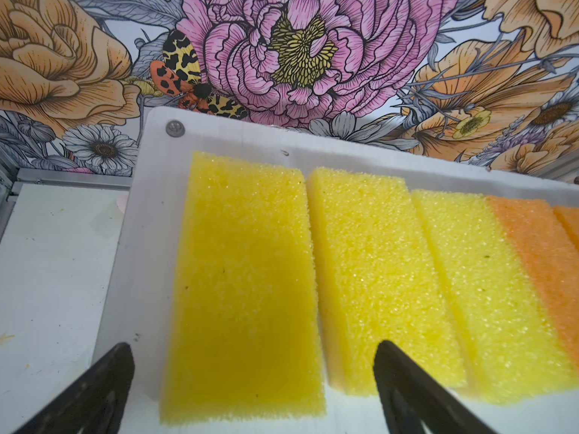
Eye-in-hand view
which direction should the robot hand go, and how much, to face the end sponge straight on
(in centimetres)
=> Just 0.5 cm left and 0.6 cm up.
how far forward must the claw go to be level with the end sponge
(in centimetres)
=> About 2.9 cm.
